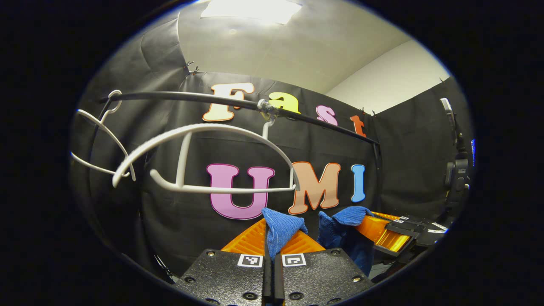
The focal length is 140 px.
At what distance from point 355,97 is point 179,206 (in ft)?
6.892

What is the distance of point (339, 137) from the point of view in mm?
802

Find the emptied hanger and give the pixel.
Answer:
(183, 160)

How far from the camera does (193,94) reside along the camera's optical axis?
0.570 ft

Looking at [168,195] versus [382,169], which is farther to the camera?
[382,169]

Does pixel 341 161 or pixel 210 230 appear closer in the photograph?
pixel 210 230

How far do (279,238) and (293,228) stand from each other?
0.021 meters

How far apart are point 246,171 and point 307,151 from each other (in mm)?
329

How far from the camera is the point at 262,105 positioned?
22.4 centimetres

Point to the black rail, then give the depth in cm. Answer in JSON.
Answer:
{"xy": [178, 96], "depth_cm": 16.4}

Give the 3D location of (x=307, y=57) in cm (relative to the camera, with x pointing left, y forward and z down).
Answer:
(-48.3, 129.1, -147.6)

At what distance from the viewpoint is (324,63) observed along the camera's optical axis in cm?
137.3

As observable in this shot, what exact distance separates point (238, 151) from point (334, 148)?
1.802 feet

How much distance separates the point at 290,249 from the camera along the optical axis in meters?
0.080

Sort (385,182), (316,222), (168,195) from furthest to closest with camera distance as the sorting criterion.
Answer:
(385,182), (316,222), (168,195)

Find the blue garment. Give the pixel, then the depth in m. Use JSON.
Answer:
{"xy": [280, 231], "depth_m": 0.103}

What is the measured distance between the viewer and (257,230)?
110mm

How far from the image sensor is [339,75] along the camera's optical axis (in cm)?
153.2

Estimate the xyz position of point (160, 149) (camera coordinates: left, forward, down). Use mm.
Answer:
(515, 477, -32)

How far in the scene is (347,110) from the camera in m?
0.979
